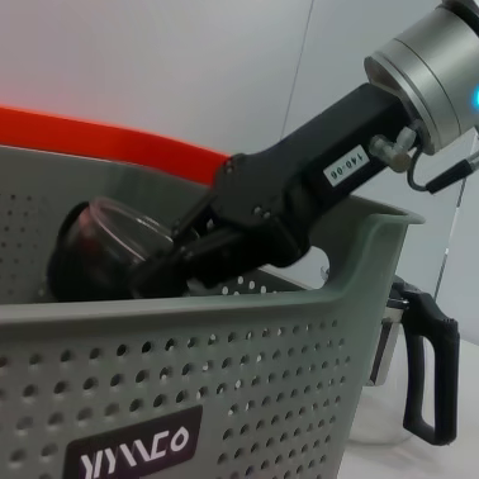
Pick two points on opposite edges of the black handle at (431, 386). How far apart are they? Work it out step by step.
True span ≈ 11.0 cm
Edge pixels: (425, 292), (435, 445)
Apparent span = √((435 - 425)² + (445 - 292)²) = 153 px
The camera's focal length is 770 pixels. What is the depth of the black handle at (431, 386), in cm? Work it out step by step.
Depth = focal length × true span / apparent span = 770 × 11.0 / 153 = 55.4 cm
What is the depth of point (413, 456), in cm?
59.2
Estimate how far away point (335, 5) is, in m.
0.700
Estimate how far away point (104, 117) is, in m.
0.535
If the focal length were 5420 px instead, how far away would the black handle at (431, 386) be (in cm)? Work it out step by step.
Depth = focal length × true span / apparent span = 5420 × 11.0 / 153 = 389.7 cm
